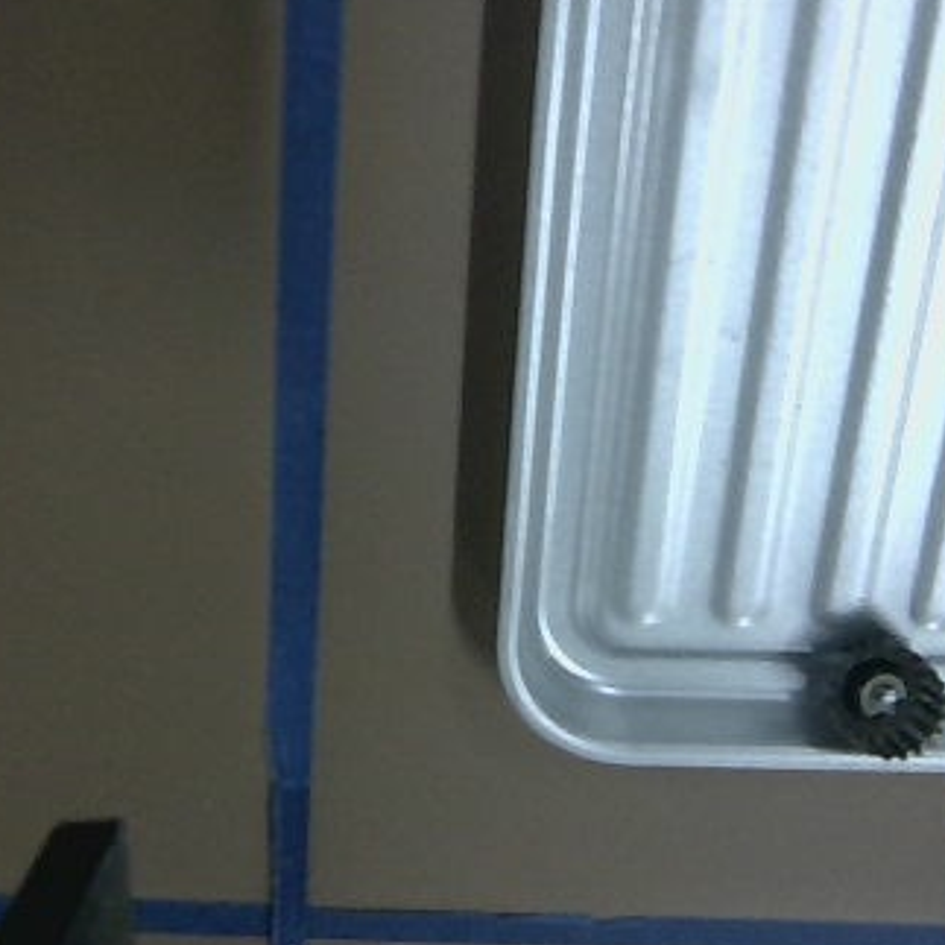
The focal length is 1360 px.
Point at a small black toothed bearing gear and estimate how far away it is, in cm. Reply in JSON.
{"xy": [879, 697], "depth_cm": 26.9}
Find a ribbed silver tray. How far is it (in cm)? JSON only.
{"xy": [943, 264], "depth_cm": 24.6}
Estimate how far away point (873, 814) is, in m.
0.297
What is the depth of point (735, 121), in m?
0.235
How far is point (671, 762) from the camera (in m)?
0.272
